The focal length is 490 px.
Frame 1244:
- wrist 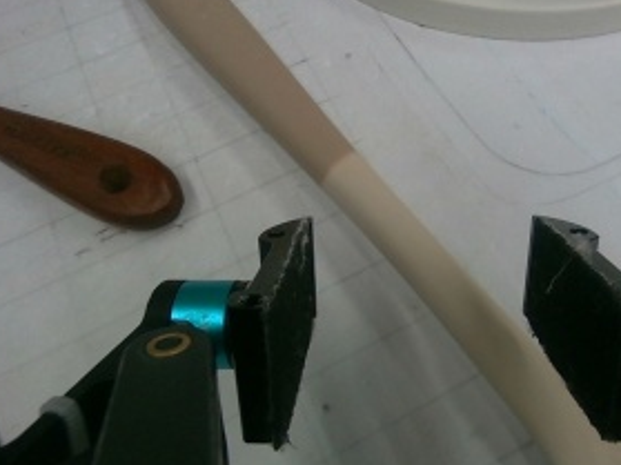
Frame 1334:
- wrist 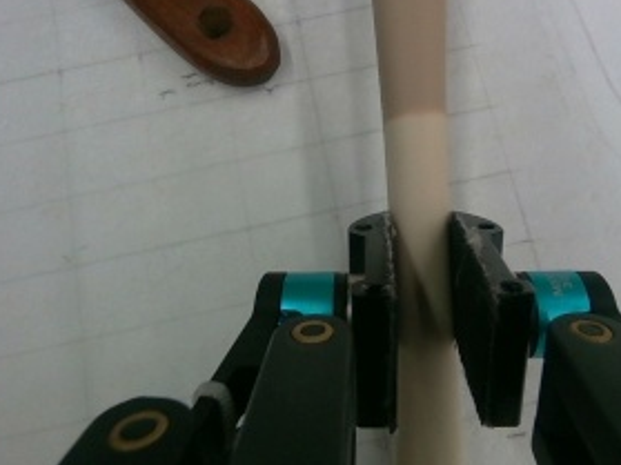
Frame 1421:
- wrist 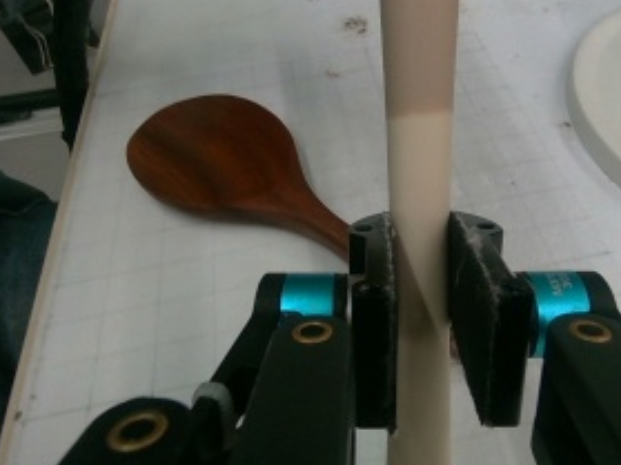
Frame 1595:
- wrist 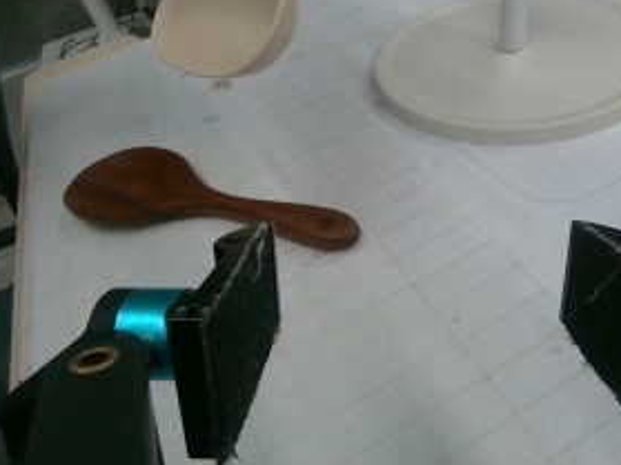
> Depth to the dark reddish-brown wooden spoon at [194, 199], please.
Somewhere near 30.7 cm.
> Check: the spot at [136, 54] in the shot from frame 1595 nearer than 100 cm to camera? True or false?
True.
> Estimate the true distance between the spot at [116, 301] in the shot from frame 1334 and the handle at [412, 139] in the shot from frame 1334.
Somewhere around 8.9 cm.
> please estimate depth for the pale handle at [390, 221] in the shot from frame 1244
Looks like 12.3 cm.
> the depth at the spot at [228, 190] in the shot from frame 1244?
Estimated at 15.3 cm.
